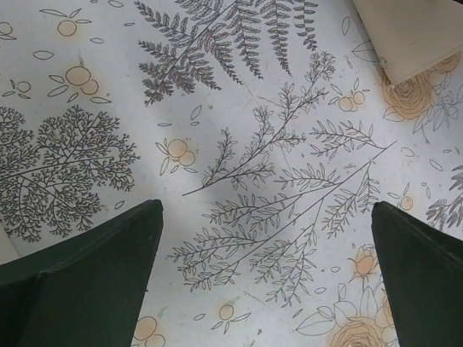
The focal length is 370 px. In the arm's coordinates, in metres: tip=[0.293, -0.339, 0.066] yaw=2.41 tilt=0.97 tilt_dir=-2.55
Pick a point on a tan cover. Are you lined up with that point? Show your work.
Tan cover: pixel (420, 25)
Spot straight below the gripper: (234, 200)
Error right in the picture ≈ 0.116 m
Error up in the picture ≈ 0.109 m
Picture right, in the arm's axes = (cos(yaw), sin(yaw)) = (cos(2.41), sin(2.41)) = (-0.744, 0.668)
Picture up, in the arm's axes = (-sin(yaw), cos(yaw)) = (-0.668, -0.744)
Move = error right · picture right + error up · picture up = 0.116 · (-0.744, 0.668) + 0.109 · (-0.668, -0.744) = (-0.159, -0.004) m
New position = tip + move = (0.293, -0.339) + (-0.159, -0.004) = (0.134, -0.343) m
Distance to move = √((-0.159)² + (-0.004)²) = 0.159 m
Lined up (within 0.02 m)? 0.159 ≥ 0.02, so no
